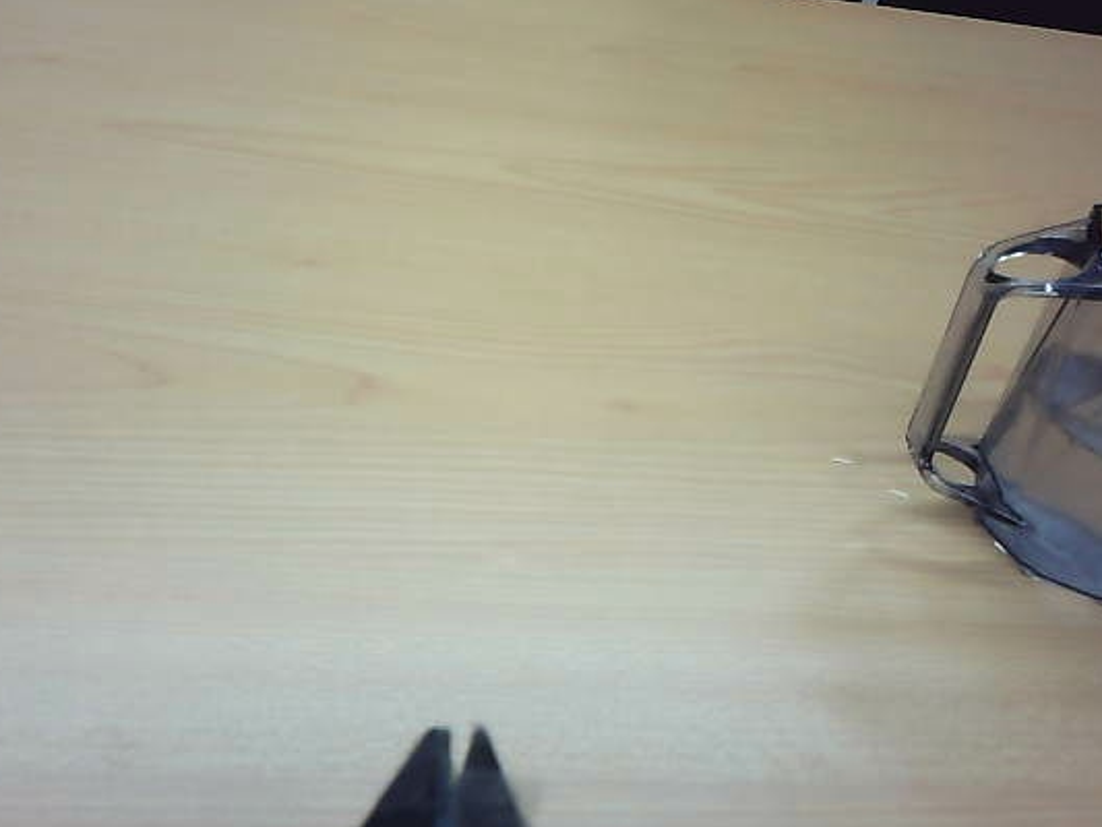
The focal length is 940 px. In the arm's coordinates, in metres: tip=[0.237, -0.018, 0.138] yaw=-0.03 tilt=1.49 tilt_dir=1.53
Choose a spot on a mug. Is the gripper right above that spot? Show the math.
Mug: at (1076, 476)
Spot straight below the gripper: below the image
Offset right in the image ≈ 0.170 m
Offset up in the image ≈ 0.158 m
Image right, in the arm's axes = (cos(yaw), sin(yaw)) = (cos(-0.03), sin(-0.03)) = (1.000, -0.030)
Image up, in the arm's axes = (-sin(yaw), cos(yaw)) = (0.030, 1.000)
Move = offset right × image right + offset up × image up = 0.170 × (1.000, -0.030) + 0.158 × (0.030, 1.000) = (0.175, 0.153) m
New position = tip + move = (0.237, -0.018) + (0.175, 0.153) = (0.412, 0.135) m
Distance to move = √(0.175² + 0.153²) = 0.232 m
Lined up (within 0.02 m)? 0.232 ≥ 0.02, so no
